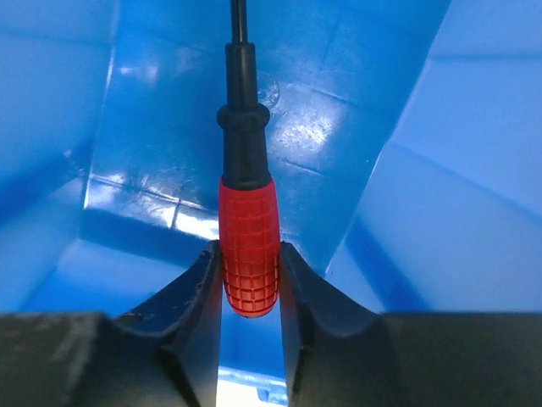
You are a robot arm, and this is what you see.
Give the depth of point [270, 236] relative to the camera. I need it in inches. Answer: 5.1 inches
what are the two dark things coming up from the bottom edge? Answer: They're the gripper's fingers.
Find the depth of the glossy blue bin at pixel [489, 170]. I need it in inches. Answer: 4.5 inches
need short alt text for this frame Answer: A gripper's dark fingers around the red end of a black-and-red handled object, over a shiny blue container.
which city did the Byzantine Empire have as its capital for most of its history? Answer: Constantinople
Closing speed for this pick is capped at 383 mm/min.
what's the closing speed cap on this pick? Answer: 383 mm/min
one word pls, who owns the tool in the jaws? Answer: Unknown
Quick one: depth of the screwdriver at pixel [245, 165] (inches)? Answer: 4.7 inches
